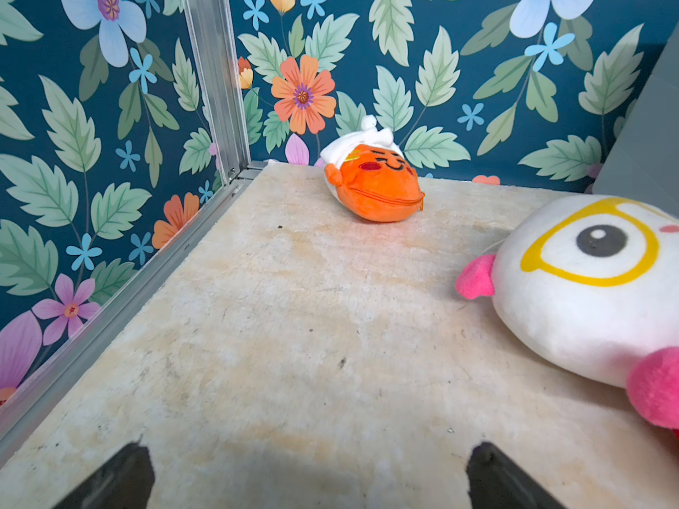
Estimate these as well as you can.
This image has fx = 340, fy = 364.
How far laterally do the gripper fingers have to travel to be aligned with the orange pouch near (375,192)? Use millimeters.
right: 54mm
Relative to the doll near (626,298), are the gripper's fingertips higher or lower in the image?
lower
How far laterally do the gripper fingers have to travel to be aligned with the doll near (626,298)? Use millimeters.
right: 147mm
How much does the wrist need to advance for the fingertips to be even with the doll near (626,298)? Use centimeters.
7.3cm
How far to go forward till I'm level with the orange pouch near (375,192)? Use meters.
0.242m
